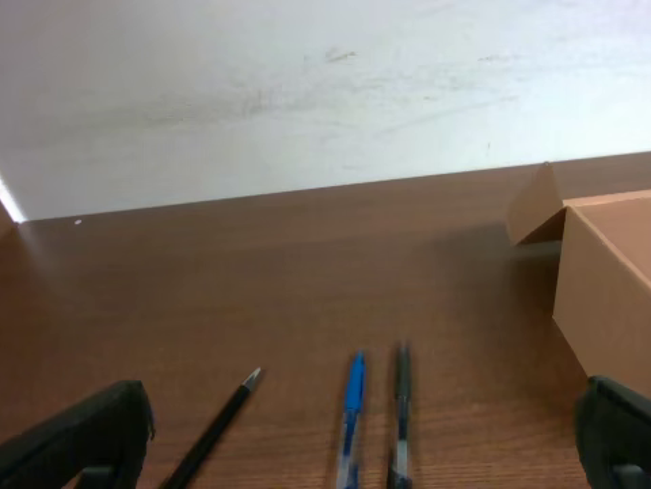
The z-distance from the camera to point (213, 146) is 61.7 centimeters.
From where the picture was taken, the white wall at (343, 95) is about 56.5 centimeters away.
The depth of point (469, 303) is 36.3 centimeters.
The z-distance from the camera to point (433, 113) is 56.4 centimeters.
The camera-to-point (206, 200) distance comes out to 65.9 centimeters.
